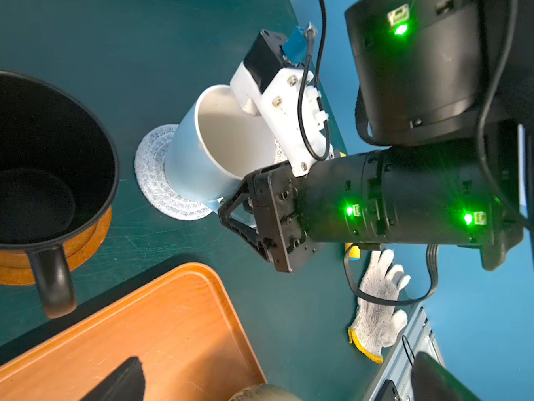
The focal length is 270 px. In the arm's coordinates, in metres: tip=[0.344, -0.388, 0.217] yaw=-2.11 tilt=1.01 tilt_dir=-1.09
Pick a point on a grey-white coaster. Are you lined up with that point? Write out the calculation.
Grey-white coaster: at (186, 210)
Where the gripper would land if lowered vertically: (131, 333)
Offset right in the picture ≈ 0.034 m
Offset up in the picture ≈ 0.112 m
Picture right, in the arm's axes = (cos(yaw), sin(yaw)) = (cos(-2.11), sin(-2.11)) = (-0.513, -0.858)
Picture up, in the arm's axes = (-sin(yaw), cos(yaw)) = (0.858, -0.513)
Move = offset right × picture right + offset up × picture up = 0.034 × (-0.513, -0.858) + 0.112 × (0.858, -0.513) = (0.079, -0.087) m
Goal = tip + move = (0.344, -0.388) + (0.079, -0.087) = (0.423, -0.475) m
Length of the move = √(0.079² + (-0.087)²) = 0.118 m
Lined up (within 0.02 m)? 0.118 ≥ 0.02, so no
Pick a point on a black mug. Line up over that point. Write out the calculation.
Black mug: at (12, 163)
Where the gripper would land if lowered vertically: (131, 333)
Offset right in the picture ≈ -0.104 m
Offset up in the picture ≈ 0.115 m
Picture right, in the arm's axes = (cos(yaw), sin(yaw)) = (cos(-2.11), sin(-2.11)) = (-0.513, -0.858)
Picture up, in the arm's axes = (-sin(yaw), cos(yaw)) = (0.858, -0.513)
Move = offset right × picture right + offset up × picture up = -0.104 × (-0.513, -0.858) + 0.115 × (0.858, -0.513) = (0.152, 0.030) m
Goal = tip + move = (0.344, -0.388) + (0.152, 0.030) = (0.496, -0.358) m
Length of the move = √(0.152² + 0.030²) = 0.155 m
Lined up before moving (within 0.02 m)? 0.155 ≥ 0.02, so no
